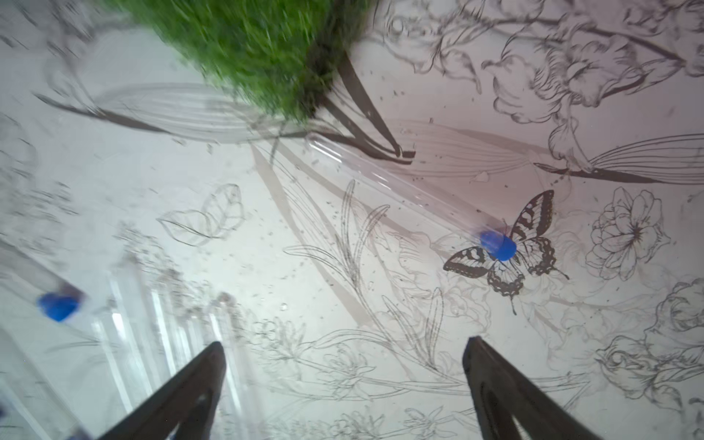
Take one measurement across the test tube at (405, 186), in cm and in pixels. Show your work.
True size: about 16.2 cm
Endpoints: (310, 133), (516, 249)
Apparent size = sqrt((516 - 310)^2 + (249 - 133)^2) = 236 px
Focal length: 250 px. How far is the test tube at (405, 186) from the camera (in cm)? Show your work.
Distance = focal length * true size / apparent size = 250 * 16.2 / 236 = 17.2 cm
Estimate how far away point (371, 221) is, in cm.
18.4
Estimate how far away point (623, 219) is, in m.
0.180
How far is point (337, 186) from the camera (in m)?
0.181
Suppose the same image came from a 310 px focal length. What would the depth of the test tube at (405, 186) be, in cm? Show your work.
Distance = focal length * true size / apparent size = 310 * 16.2 / 236 = 21.3 cm
